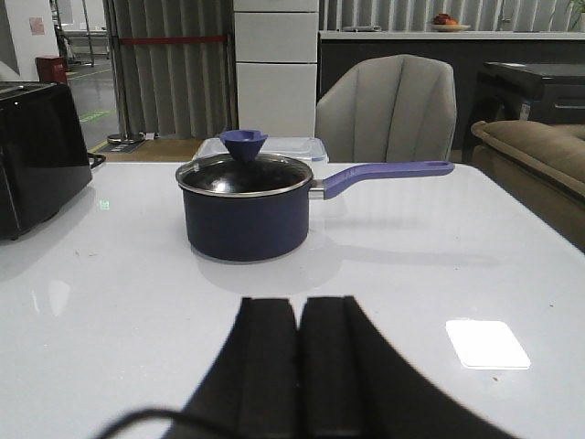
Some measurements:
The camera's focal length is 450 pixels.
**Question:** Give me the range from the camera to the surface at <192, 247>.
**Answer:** 22.7 in

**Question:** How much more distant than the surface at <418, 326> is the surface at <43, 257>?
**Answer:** 4.9 in

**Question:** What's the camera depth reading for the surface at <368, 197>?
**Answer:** 29.2 in

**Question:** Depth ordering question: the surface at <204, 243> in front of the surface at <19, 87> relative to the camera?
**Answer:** Yes

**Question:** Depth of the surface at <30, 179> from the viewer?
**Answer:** 23.5 in

